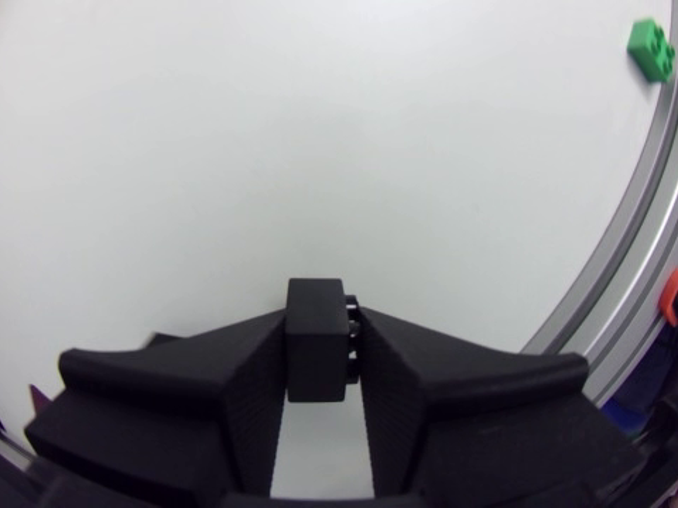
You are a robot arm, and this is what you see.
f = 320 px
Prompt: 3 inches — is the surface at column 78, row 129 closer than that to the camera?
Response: No.

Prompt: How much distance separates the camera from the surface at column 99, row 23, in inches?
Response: 3.9 inches.

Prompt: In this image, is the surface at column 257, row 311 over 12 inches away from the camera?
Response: No.

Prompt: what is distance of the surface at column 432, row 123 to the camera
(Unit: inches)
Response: 4.9 inches.

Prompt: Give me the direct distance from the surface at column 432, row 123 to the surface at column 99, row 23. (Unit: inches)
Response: 7.0 inches.

